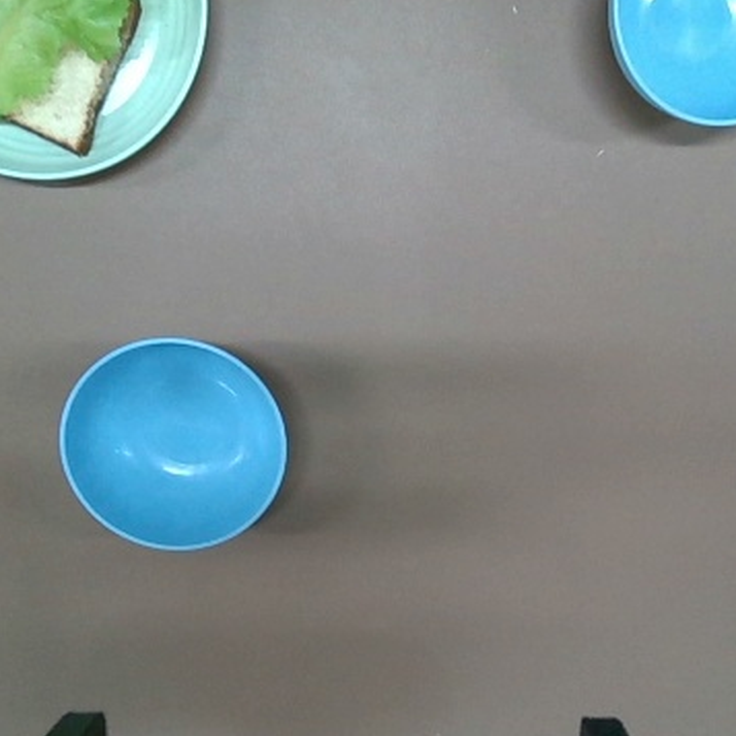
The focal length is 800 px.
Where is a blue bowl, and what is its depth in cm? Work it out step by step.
Location: (174, 431)
Endpoints: (60, 444), (285, 444)
Span in pixels = 285 − 60 = 225 px
Real span ≈ 13.4 cm
Depth = focal length × real span ÷ span in pixels = 800 × 13.4 ÷ 225 = 47.6 cm
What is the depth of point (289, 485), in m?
0.553
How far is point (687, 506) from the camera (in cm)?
58.3
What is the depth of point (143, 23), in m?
0.463
